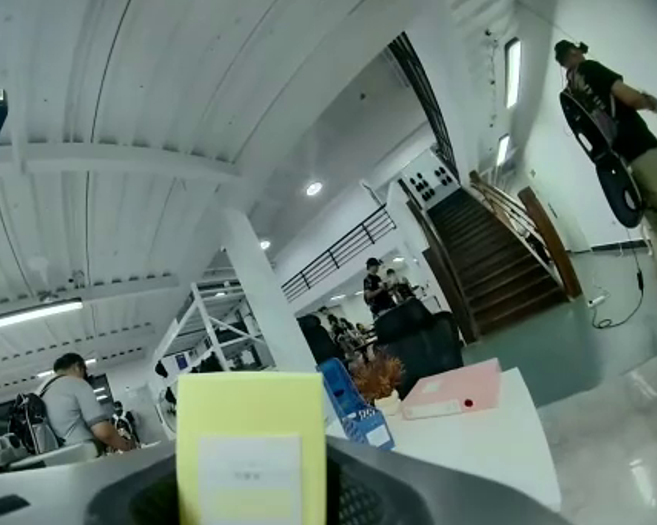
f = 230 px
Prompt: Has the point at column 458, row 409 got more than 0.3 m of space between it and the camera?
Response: Yes.

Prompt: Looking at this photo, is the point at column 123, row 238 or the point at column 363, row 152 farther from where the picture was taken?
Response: The point at column 363, row 152.

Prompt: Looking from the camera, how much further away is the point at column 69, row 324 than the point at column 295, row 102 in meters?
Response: Approximately 0.33 m.

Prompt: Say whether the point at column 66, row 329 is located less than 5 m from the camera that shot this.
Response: Yes.

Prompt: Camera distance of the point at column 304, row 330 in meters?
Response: Approximately 2.20 m.

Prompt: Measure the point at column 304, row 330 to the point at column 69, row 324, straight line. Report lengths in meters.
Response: Approximately 3.51 m.

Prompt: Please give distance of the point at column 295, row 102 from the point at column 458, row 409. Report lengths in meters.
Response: Approximately 2.03 m.

